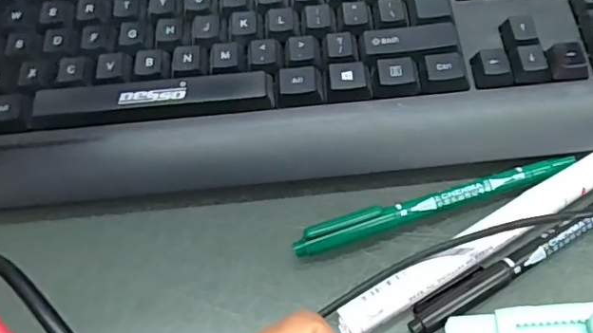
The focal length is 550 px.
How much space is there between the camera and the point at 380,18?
0.912 feet

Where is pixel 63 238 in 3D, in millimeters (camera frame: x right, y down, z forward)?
(-108, 34, 270)

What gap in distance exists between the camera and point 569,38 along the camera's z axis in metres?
0.267

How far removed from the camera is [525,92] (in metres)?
0.261

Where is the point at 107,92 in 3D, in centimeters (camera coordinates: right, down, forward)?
(-9.0, -3.6, 27.5)

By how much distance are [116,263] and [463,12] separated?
21.3 centimetres

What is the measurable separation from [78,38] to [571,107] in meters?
0.251

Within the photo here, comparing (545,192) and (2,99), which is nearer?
(545,192)

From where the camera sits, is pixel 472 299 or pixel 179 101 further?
pixel 179 101

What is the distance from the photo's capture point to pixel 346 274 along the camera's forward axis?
0.243 m

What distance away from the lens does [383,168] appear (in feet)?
0.859

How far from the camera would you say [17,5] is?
0.304 m

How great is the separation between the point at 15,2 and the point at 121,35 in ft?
0.206

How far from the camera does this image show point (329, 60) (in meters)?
0.270

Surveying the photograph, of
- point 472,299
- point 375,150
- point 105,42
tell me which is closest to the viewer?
point 472,299

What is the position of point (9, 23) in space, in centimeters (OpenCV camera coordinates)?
(-14.7, -7.4, 30.0)

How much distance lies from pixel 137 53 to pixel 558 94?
21.1cm

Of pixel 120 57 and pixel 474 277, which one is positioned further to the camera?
pixel 120 57

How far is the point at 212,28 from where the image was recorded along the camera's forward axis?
28.7cm

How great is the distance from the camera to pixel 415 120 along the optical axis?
262 mm

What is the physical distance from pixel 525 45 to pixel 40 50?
0.245 metres

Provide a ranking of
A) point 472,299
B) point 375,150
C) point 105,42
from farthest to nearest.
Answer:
1. point 105,42
2. point 375,150
3. point 472,299

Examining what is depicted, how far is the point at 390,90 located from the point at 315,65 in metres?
0.039
